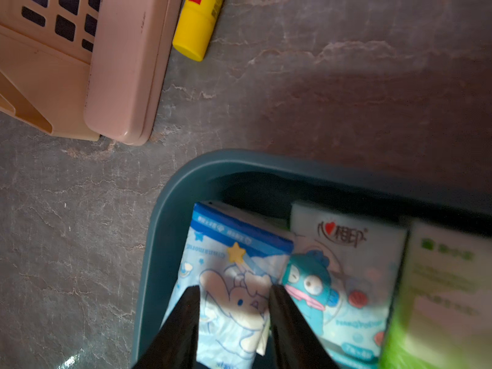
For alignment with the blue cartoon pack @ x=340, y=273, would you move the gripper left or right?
right

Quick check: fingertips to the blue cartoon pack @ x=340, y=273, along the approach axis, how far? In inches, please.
about 0.4 inches

